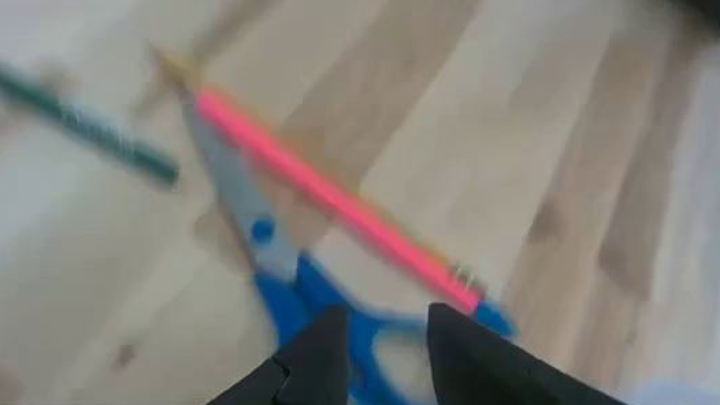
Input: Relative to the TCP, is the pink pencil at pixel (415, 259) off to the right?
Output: yes
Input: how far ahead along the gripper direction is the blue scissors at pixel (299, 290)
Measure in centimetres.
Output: The forward offset of the blue scissors at pixel (299, 290) from the gripper's fingertips along the gripper's pointing direction is 6.6 cm.
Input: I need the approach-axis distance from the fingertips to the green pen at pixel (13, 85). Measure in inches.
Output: Measured along the approach axis, the fingertips are short of the green pen at pixel (13, 85) by 3.5 in.
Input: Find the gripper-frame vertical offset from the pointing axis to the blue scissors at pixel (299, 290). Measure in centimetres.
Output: The up/down offset of the blue scissors at pixel (299, 290) from the tool axis, in the gripper's frame, is 2.5 cm down.
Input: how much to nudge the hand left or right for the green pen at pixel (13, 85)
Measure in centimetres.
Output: Measured left/right from the fingertips, the green pen at pixel (13, 85) sits 14.3 cm left.
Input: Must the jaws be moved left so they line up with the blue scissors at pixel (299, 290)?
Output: yes
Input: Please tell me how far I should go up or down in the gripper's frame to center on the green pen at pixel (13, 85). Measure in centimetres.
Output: The up/down move of the end effector in its own frame that lines it up with the green pen at pixel (13, 85) is 5.3 cm up.
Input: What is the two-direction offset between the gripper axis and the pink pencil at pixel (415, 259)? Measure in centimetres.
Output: To center the pink pencil at pixel (415, 259) on the tool axis, the gripper moves 2.1 cm right and 2.4 cm down.
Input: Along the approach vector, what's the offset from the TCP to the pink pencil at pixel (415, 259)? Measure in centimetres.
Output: Only counting the approach direction, the pink pencil at pixel (415, 259) is forward of the fingertip plane by 9.6 cm.
